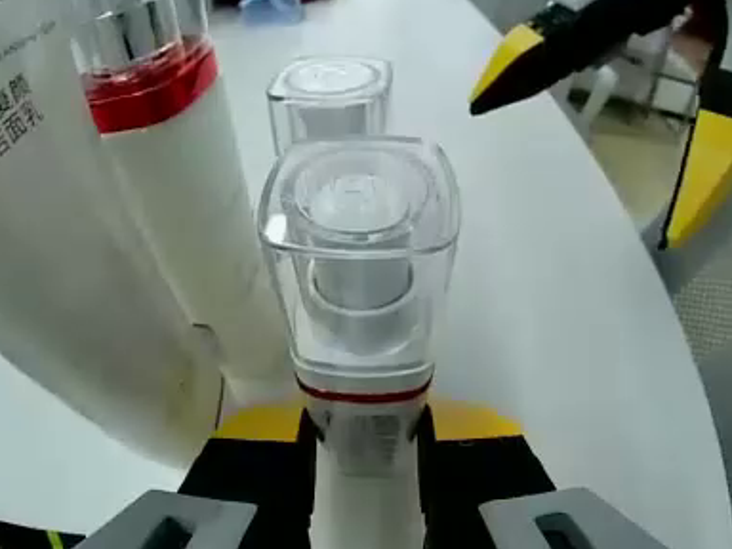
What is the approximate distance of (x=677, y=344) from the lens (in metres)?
0.17

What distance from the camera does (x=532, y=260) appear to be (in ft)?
0.69

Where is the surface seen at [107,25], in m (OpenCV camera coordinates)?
(-0.058, -0.054, 0.064)

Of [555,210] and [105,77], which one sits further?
[555,210]

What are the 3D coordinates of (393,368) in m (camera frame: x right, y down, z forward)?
(0.005, 0.017, 0.072)

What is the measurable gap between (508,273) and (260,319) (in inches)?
5.09

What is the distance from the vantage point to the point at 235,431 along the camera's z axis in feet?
0.31

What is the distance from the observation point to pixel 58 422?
0.465 feet

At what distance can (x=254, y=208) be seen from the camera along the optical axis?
0.24 m

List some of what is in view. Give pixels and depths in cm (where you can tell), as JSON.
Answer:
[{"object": "white table", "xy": [553, 313], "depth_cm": 18.8}, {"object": "red band", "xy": [155, 92]}, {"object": "clear cap", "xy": [359, 313]}]

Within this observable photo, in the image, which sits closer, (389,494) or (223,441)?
(223,441)

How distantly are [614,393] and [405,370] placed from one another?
14.1cm

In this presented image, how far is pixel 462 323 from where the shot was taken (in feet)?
0.61

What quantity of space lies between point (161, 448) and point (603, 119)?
2.46m

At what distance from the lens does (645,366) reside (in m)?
0.16

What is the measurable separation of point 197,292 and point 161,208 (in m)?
0.04

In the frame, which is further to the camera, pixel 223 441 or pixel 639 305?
pixel 639 305

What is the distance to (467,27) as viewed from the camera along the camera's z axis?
1.742 feet
